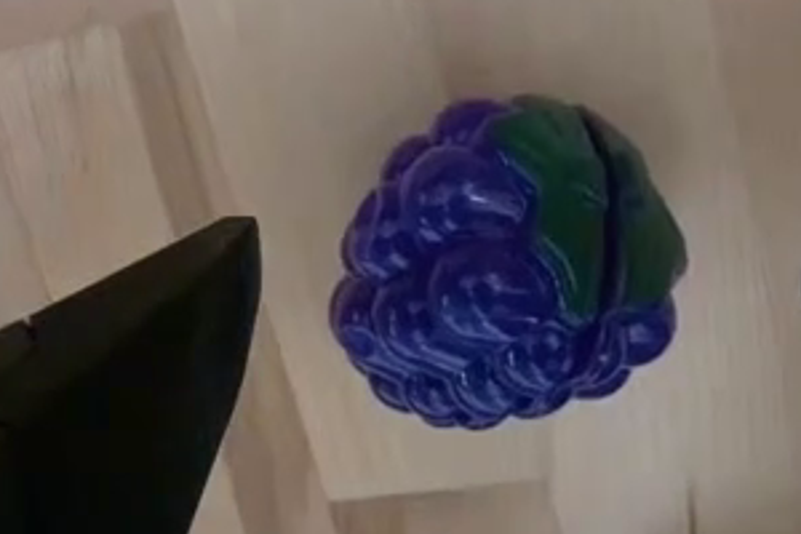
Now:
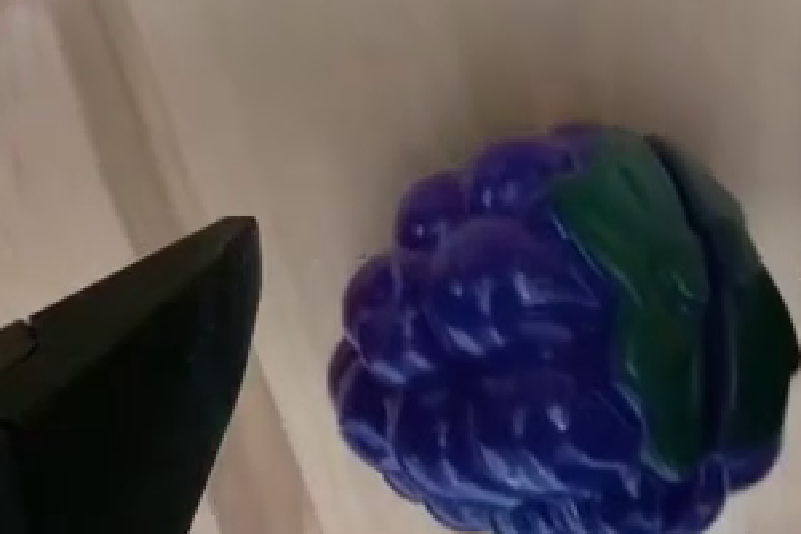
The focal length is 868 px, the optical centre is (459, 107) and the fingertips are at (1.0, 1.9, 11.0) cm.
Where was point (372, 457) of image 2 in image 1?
[361, 357]
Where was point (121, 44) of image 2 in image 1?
[173, 59]
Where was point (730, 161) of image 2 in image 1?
[650, 138]
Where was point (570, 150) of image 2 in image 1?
[510, 106]
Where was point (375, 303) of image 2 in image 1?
[362, 223]
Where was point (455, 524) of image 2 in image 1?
[427, 413]
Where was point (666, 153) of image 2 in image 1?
[586, 114]
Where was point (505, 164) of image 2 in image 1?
[461, 118]
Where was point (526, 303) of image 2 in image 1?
[473, 203]
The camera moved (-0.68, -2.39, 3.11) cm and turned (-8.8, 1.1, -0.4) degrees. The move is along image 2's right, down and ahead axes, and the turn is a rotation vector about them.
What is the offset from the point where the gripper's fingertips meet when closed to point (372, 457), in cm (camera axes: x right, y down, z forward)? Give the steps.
In image 1: (361, 357)
Lens distortion: small
With the camera's turn undone = (361, 357) rotated by (8.8, -1.1, 0.4) degrees = (346, 217)
Parallax in y = 217 - 457 = -240 px
Pixels from centre = 217 - 107 = 110 px
Depth = (focal length · move down - pixels from centre · move ahead) / parallax = (868 · (-2.39) - 110 · 3.11) / (-240) = (-2074.52 - 342.1) / (-240) = -2416.62 / (-240) = 10.1 cm
Right of the camera = (x - centre x) · depth / focal length = (372 - 459) · 10.1 / 868 = -1.0 cm
Down from the camera = (y - centre y) · depth / focal length = (457 - 107) · 10.1 / 868 = 4.1 cm
Offset = (right, down, depth) - fingertips = (-1.0, 4.1, 10.1) - (1.0, 1.9, 11.0) = (-2.0, 2.2, -0.9) cm
Between the fingers? maybe
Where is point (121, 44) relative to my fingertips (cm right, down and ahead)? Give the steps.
In image 1: (173, 59)
Lens distortion: small
With the camera's turn undone = (173, 59) rotated by (8.8, -1.1, 0.4) degrees = (149, -80)
Parallax in y = -80 - 44 = -124 px
Pixels from centre = -80 - 107 = -187 px
Depth = (focal length · move down - pixels from centre · move ahead) / parallax = (868 · (-2.39) - (-187) · 3.11) / (-124) = (-2074.52 - (-581.57)) / (-124) = -1492.95 / (-124) = 12.0 cm
Right of the camera = (x - centre x) · depth / focal length = (121 - 459) · 12.0 / 868 = -4.7 cm
Down from the camera = (y - centre y) · depth / focal length = (44 - 107) · 12.0 / 868 = -0.9 cm
Offset = (right, down, depth) - fingertips = (-4.7, -0.9, 12.0) - (1.0, 1.9, 11.0) = (-5.7, -2.8, 1.0) cm
Between the fingers? no
